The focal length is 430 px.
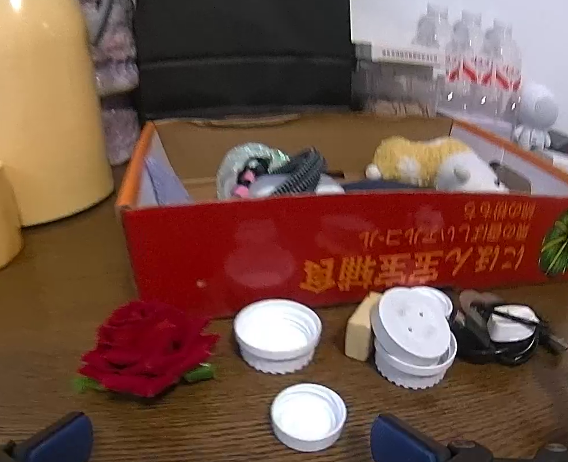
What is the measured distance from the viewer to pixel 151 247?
20.0cm

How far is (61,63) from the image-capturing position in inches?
12.88

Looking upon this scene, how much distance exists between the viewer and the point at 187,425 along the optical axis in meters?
0.163

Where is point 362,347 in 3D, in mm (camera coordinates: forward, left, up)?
(198, -39, -55)

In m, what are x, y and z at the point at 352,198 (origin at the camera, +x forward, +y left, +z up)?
(0.210, -0.034, 0.017)

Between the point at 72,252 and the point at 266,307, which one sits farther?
the point at 72,252

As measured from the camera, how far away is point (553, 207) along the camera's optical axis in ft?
0.792

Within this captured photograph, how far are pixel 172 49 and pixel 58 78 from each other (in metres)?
0.177

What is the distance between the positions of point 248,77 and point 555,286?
398mm

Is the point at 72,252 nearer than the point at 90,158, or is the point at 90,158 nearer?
the point at 72,252

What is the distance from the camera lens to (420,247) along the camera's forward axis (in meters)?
0.233

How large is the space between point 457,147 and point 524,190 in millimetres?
74

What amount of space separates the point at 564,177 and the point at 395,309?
22.6 centimetres

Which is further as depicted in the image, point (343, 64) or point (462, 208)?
point (343, 64)

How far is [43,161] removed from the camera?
338 millimetres

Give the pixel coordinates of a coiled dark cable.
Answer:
(304, 167)

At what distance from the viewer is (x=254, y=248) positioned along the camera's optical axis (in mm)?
212

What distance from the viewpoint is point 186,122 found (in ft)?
1.297
